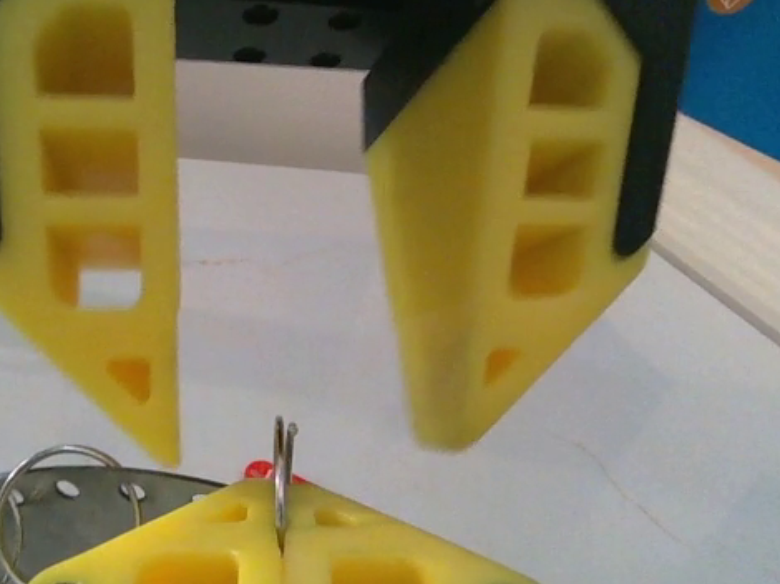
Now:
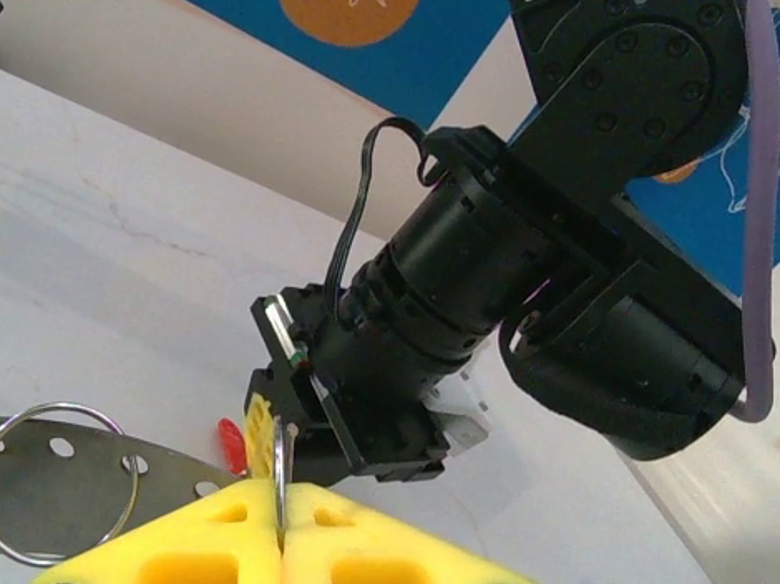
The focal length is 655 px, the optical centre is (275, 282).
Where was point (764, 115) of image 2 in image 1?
moved
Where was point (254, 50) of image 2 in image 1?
hidden
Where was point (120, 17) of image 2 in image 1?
hidden
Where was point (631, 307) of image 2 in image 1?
moved
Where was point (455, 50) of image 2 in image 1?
out of view
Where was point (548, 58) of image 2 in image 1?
moved
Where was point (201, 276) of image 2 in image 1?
[238, 284]
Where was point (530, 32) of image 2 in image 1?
moved
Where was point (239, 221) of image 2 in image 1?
[269, 212]
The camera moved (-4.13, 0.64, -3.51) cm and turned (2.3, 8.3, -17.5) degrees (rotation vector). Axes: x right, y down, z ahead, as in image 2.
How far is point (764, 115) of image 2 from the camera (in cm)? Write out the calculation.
Same point in image 1: it moved, so can't triangulate
Depth by eye ~ 18.7 cm
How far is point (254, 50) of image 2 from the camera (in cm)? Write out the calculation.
Same point in image 1: hidden, so can't triangulate
Depth by eye ~ 71.1 cm
